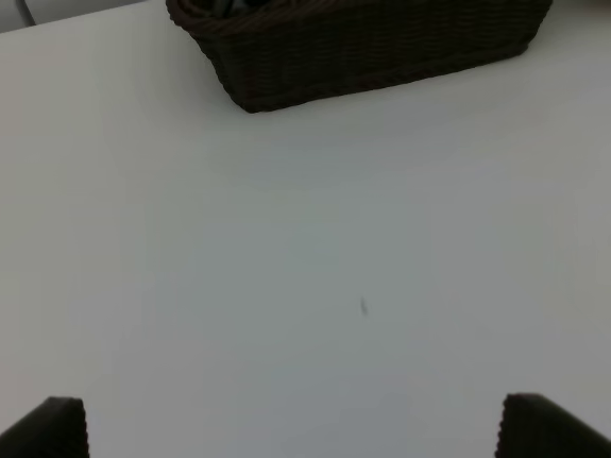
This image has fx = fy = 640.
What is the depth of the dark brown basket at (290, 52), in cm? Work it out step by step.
True size ≈ 23.9 cm
Edge pixels: (207, 56), (514, 56)
Apparent size = 514 − 207 = 307 px
Depth = focal length × true size / apparent size = 640 × 23.9 / 307 = 49.8 cm
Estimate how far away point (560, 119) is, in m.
0.471
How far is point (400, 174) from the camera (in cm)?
45.6
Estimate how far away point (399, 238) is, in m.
0.424
